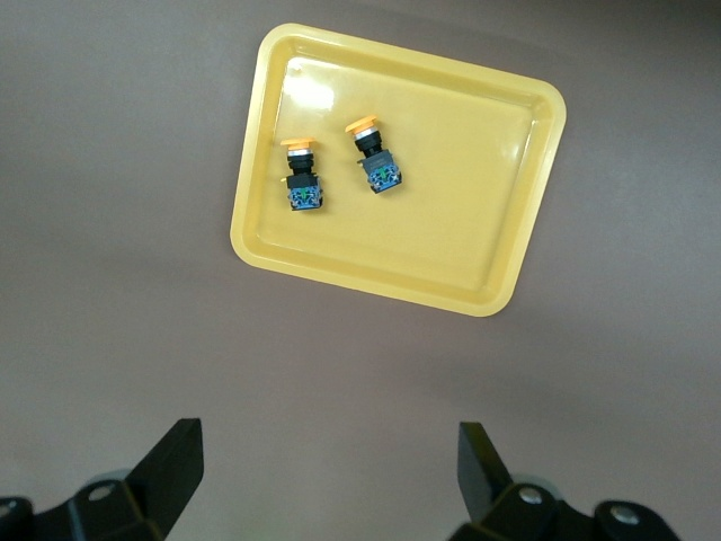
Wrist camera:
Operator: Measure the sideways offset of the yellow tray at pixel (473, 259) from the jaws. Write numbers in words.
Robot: right six inches
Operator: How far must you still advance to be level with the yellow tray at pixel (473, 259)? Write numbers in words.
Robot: fourteen inches
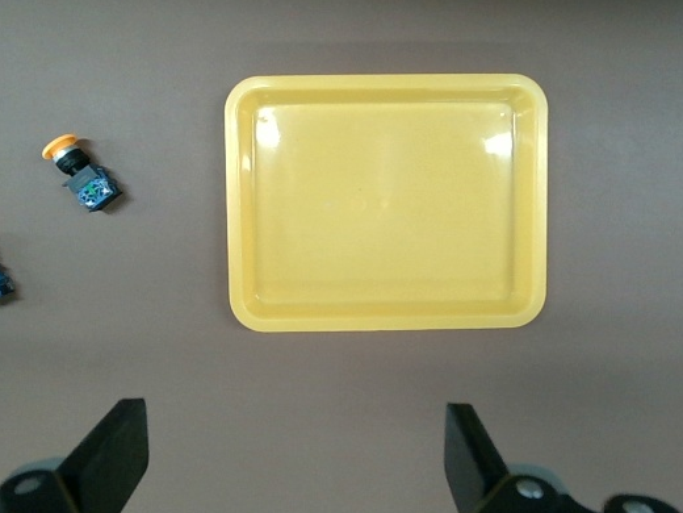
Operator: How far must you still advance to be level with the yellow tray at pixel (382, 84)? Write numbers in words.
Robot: fifteen inches
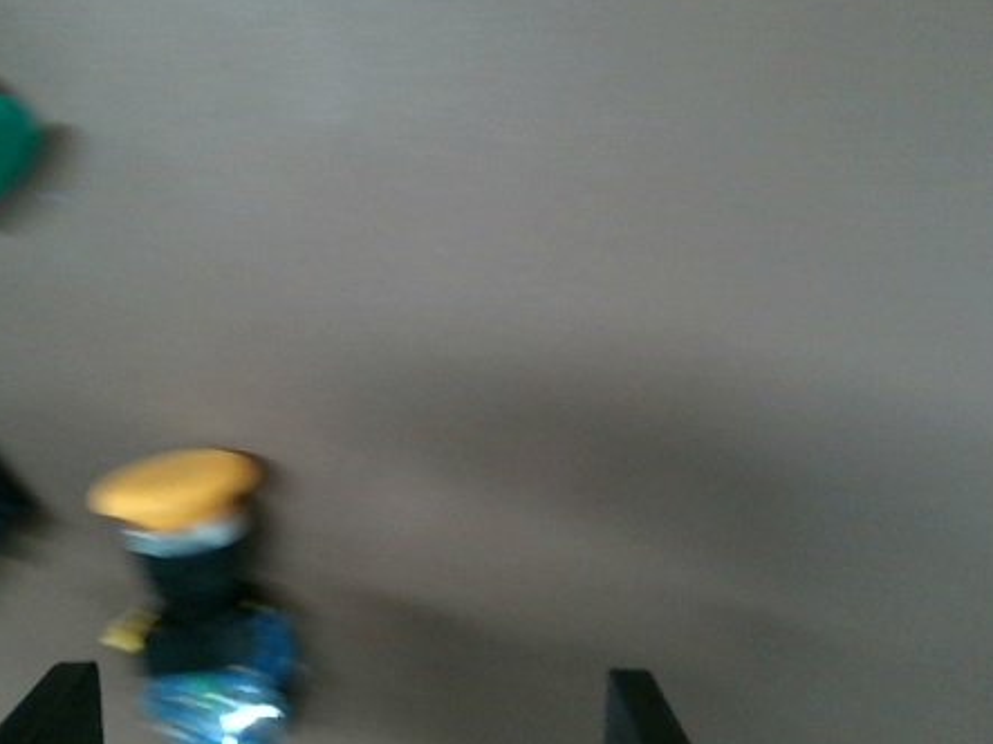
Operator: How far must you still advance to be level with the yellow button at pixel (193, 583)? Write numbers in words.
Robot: two inches
